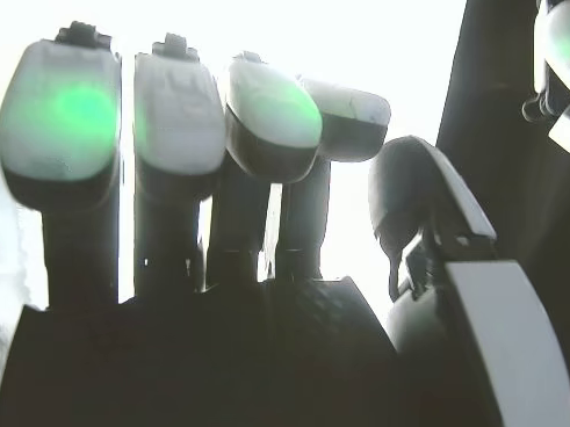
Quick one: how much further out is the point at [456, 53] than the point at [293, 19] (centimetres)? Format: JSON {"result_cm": 10.7}
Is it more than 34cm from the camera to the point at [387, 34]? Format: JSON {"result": true}
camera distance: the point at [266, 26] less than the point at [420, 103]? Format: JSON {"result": true}
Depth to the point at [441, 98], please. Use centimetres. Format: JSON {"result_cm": 51.1}
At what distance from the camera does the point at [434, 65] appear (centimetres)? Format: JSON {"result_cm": 47.8}
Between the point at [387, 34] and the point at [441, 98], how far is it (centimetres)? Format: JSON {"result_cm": 13.7}
